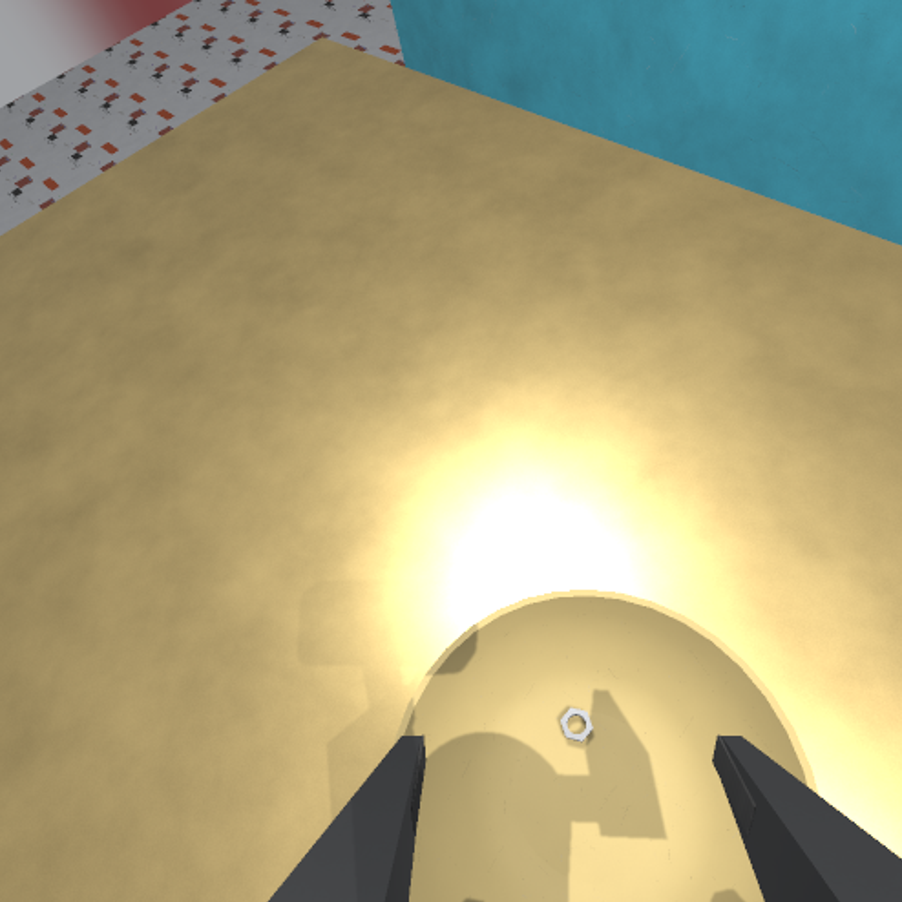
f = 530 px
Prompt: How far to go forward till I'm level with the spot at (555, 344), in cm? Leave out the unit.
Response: 26.6

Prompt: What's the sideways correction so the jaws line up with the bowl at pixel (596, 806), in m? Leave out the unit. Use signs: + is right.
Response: 0.025

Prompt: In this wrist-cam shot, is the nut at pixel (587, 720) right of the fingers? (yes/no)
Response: Yes

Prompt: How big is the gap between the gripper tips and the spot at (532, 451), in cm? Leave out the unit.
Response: 20.4

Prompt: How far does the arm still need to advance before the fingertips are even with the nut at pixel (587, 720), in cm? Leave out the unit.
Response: 7.7

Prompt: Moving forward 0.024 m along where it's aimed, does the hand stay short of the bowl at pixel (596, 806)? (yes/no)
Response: Yes

